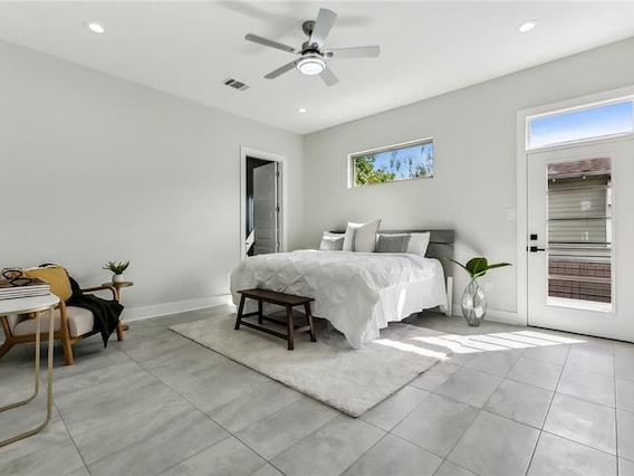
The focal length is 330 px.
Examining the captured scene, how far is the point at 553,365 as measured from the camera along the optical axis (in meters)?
2.66

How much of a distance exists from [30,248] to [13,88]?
63.1 inches

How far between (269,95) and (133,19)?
6.04 feet

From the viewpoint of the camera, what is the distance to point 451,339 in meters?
3.32

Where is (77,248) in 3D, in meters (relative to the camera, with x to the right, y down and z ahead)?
(-2.66, 0.12, 3.59)

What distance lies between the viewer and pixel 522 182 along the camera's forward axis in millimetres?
3778

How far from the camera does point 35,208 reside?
3.32 meters

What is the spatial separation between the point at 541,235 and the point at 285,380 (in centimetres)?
321

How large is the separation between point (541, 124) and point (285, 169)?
3.83 m

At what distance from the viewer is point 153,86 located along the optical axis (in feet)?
13.6

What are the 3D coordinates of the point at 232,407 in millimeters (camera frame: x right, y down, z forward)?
(-527, 1055, 2028)

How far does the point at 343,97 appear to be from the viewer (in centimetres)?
450

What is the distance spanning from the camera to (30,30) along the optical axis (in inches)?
118

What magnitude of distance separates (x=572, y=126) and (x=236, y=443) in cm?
428

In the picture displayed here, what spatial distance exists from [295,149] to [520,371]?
4.92 meters

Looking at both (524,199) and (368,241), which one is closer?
(524,199)

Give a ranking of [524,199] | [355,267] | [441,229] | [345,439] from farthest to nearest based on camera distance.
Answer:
[441,229] > [524,199] > [355,267] > [345,439]

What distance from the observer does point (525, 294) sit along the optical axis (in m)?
3.79

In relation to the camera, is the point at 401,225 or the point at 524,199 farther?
the point at 401,225

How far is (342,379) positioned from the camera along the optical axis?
2390 millimetres

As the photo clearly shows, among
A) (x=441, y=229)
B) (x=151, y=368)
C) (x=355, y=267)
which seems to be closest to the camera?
(x=151, y=368)

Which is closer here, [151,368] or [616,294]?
[151,368]

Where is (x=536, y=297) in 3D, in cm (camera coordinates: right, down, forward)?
(248, 67, 372)
